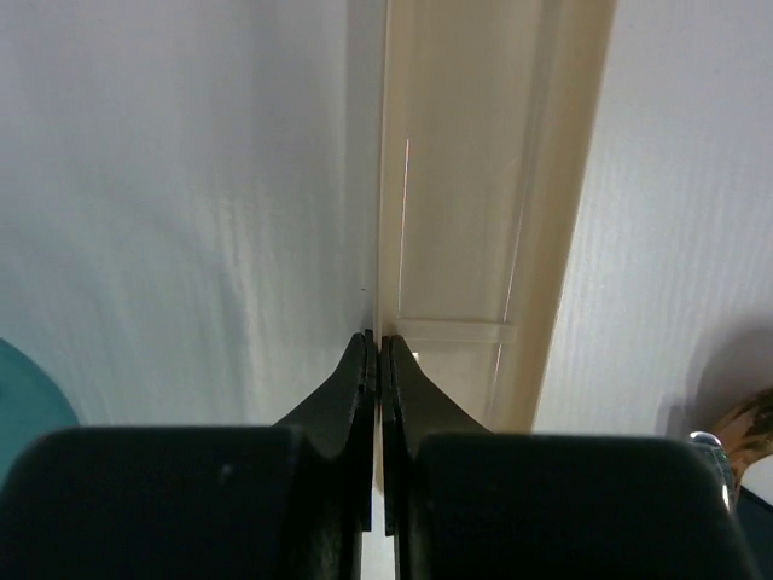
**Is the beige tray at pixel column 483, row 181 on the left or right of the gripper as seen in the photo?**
I'd say right.

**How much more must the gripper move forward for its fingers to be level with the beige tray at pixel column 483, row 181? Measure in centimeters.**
2.8 centimeters along the approach axis.

